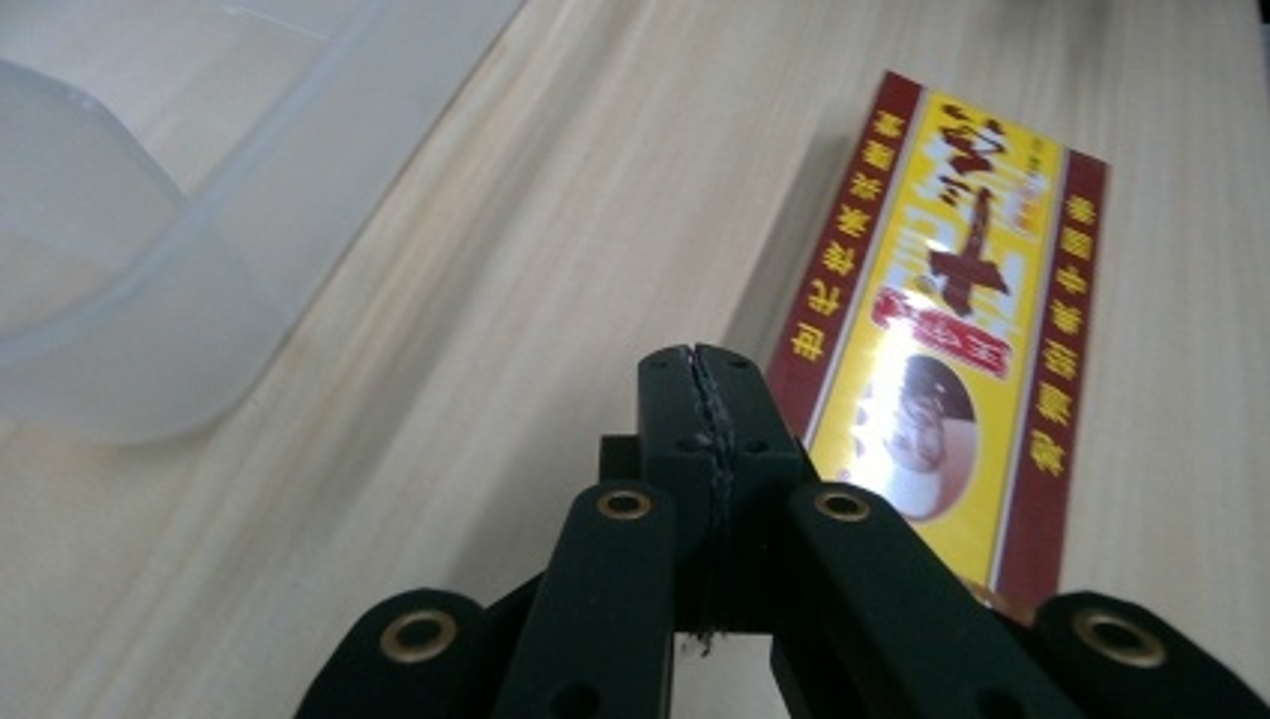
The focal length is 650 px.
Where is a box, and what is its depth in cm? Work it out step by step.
Pixel: (927, 366)
Endpoints: (807, 276), (1080, 385)
Size in pixels = √((1080 - 807)² + (385 - 276)²) = 294 px
Actual size ≈ 5.6 cm
Distance = focal length · actual size / size in pixels = 650 · 5.6 / 294 = 12.4 cm
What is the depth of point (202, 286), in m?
0.09
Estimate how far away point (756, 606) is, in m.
0.08
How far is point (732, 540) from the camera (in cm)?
7.8
